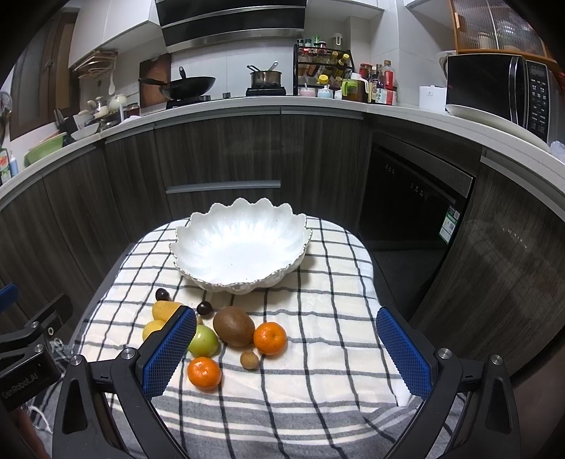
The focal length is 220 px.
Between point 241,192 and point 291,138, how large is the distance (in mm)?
349

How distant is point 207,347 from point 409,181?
679 mm

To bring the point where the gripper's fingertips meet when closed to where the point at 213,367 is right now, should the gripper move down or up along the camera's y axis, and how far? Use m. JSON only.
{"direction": "down", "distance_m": 0.122}

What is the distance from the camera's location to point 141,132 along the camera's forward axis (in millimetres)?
774

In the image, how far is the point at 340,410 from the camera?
0.693ft

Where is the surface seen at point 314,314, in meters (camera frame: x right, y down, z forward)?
(0.047, 0.117, 0.347)

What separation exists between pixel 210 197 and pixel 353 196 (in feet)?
2.309

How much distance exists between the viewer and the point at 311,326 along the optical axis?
32.8 centimetres

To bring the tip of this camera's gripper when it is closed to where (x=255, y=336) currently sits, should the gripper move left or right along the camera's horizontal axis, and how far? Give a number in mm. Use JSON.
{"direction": "left", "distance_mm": 44}

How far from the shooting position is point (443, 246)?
17.38 inches

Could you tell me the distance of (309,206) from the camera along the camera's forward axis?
1060 mm

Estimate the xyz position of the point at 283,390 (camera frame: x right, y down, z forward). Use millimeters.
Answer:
(-3, 194, 240)

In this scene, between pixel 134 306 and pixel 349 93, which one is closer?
pixel 134 306

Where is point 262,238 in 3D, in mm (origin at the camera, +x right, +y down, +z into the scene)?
(-55, -12, 513)

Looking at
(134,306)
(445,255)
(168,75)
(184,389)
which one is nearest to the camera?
(184,389)

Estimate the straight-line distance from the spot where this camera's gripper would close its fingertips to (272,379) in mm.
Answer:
195

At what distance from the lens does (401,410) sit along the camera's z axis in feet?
0.643

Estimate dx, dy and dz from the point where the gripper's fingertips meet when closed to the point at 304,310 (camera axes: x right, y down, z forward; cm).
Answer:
(3.1, 7.6, 22.6)

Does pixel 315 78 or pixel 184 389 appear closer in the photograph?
pixel 184 389

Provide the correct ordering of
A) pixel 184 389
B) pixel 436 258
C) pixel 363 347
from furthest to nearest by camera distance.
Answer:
1. pixel 436 258
2. pixel 363 347
3. pixel 184 389

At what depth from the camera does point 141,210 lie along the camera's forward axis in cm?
102.8

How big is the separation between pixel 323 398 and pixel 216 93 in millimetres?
1593

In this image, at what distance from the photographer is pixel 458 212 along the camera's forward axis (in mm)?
374

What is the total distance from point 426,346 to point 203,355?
0.948 feet

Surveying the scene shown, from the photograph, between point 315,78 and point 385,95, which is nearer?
point 385,95

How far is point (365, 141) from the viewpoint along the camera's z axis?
85.9 centimetres

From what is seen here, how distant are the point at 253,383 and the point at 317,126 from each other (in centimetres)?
91.6
